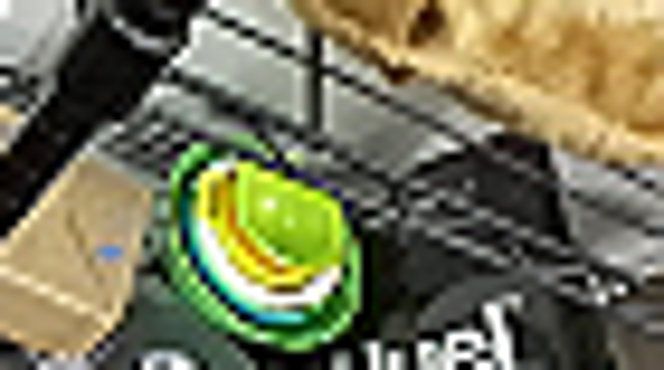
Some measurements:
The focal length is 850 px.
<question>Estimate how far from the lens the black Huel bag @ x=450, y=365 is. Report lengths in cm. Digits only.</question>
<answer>73</answer>
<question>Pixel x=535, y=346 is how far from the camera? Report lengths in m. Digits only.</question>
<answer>0.70</answer>
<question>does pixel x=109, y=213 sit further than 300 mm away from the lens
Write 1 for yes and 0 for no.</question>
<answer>1</answer>
